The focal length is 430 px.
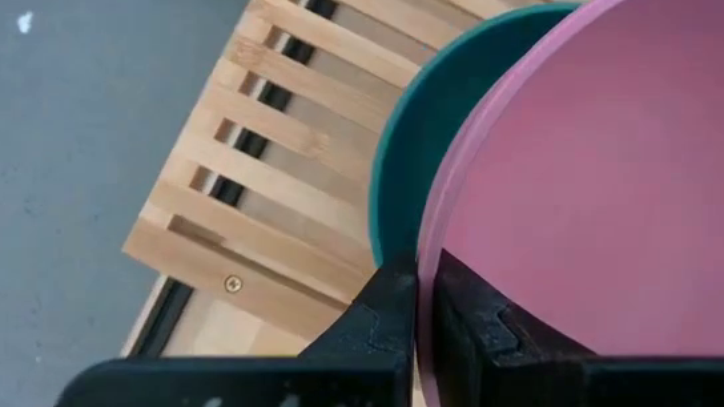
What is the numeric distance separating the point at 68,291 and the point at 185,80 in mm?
629

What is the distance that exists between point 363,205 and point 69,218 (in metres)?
1.200

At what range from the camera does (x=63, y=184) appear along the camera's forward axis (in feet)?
3.777

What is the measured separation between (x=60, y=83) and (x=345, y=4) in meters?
1.228

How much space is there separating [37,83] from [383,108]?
4.220ft

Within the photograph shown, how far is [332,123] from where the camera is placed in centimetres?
22.7

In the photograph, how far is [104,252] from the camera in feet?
3.814

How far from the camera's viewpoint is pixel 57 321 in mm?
1159

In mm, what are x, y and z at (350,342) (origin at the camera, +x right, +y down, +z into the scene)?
(-1, 19, 61)

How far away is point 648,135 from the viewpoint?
0.391 ft

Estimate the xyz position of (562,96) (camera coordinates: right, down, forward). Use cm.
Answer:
(5.1, -2.7, 10.7)

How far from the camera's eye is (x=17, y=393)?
1158 millimetres

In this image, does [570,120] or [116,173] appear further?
[116,173]

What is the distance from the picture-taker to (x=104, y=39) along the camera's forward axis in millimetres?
1153

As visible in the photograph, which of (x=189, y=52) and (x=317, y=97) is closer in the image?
(x=317, y=97)

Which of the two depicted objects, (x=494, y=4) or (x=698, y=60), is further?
(x=494, y=4)

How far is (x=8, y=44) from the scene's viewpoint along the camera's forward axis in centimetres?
115.0

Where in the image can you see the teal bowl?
(438, 123)
